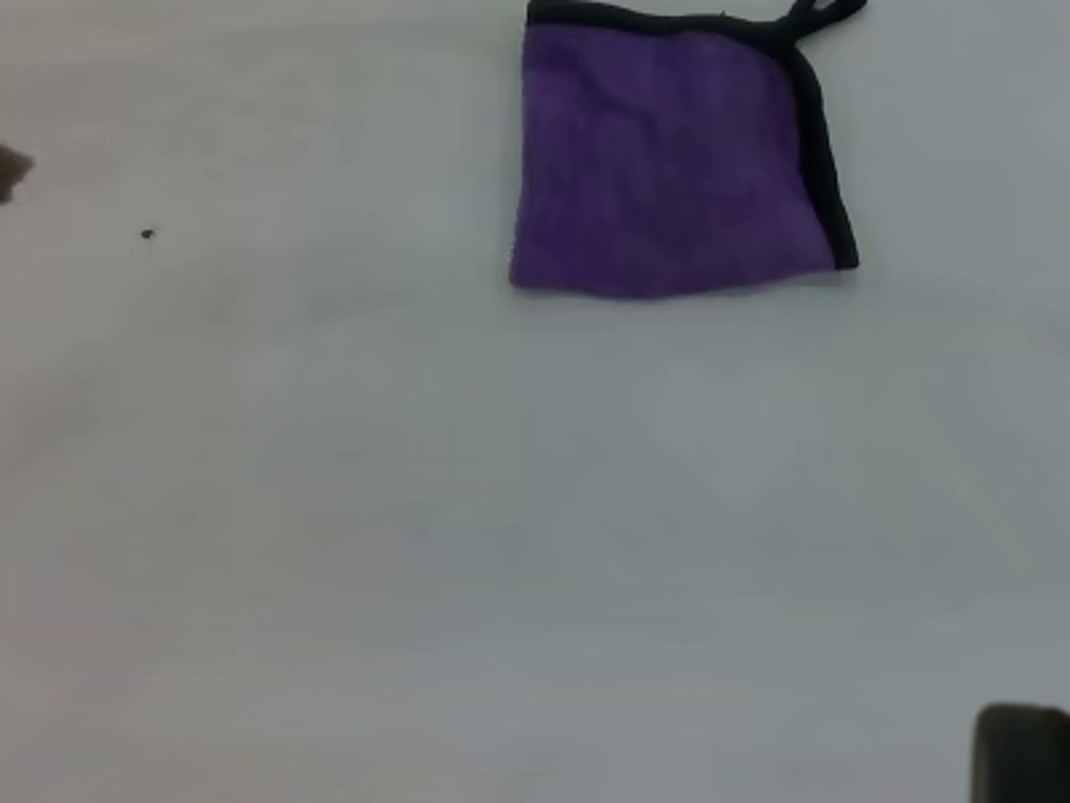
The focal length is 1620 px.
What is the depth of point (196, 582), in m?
0.50
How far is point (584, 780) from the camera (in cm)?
47.2
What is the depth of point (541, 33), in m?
0.59
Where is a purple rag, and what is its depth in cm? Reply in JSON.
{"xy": [680, 172], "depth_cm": 56.6}
